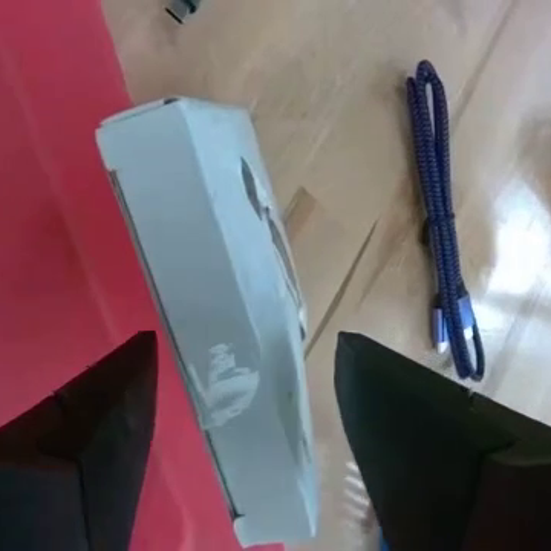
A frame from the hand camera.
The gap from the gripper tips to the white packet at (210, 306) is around 3 centimetres.
